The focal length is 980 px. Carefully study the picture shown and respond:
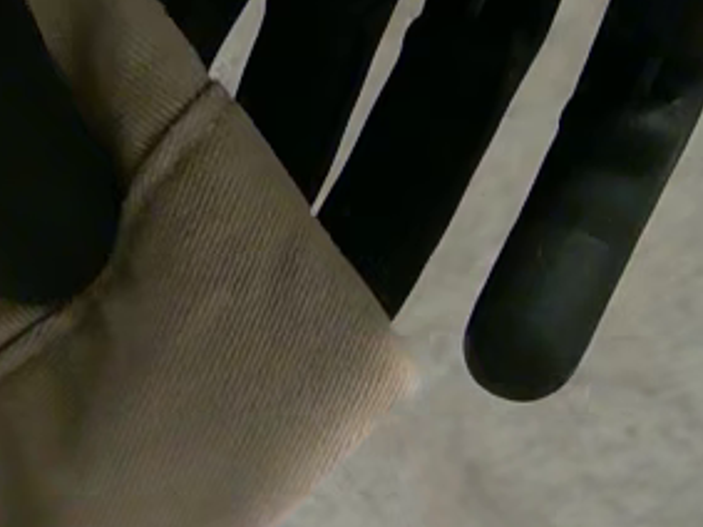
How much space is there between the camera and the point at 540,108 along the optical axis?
676mm

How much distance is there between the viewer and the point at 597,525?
0.669 meters

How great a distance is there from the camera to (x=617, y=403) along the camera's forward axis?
2.182 feet

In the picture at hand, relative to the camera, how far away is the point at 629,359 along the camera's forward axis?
2.175ft

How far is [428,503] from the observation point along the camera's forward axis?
70.1 centimetres

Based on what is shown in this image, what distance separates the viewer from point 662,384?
25.86 inches

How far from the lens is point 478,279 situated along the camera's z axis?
68.9 cm

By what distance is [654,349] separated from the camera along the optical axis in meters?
0.658

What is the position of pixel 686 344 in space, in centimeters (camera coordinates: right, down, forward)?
(21.1, 5.3, 65.3)

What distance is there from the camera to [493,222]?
0.686m
